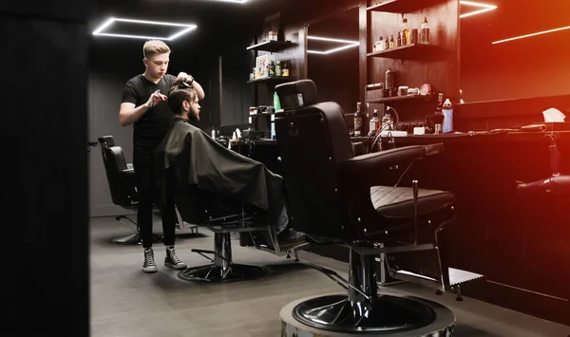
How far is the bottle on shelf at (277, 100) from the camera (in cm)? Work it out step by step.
Endpoints: (274, 91), (278, 111)
Actual size: about 20.9 cm
Size in pixels = sqrt((278 - 274)^2 + (111 - 91)^2) = 20 px
Focal length: about 520 px
Distance = focal length * actual size / size in pixels = 520 * 20.9 / 20 = 543.4 cm
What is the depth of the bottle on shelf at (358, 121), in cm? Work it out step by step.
Endpoints: (358, 101), (358, 136)
Actual size: about 28.6 cm
Size in pixels = 136 - 101 = 35 px
Distance = focal length * actual size / size in pixels = 520 * 28.6 / 35 = 424.9 cm
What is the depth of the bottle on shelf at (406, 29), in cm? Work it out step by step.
Endpoints: (406, 18), (406, 45)
Actual size: about 19.6 cm
Size in pixels = 45 - 18 = 27 px
Distance = focal length * actual size / size in pixels = 520 * 19.6 / 27 = 377.5 cm
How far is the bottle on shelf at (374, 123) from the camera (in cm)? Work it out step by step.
Endpoints: (375, 108), (373, 134)
Actual size: about 19.9 cm
Size in pixels = sqrt((375 - 373)^2 + (134 - 108)^2) = 26 px
Distance = focal length * actual size / size in pixels = 520 * 19.9 / 26 = 398.0 cm
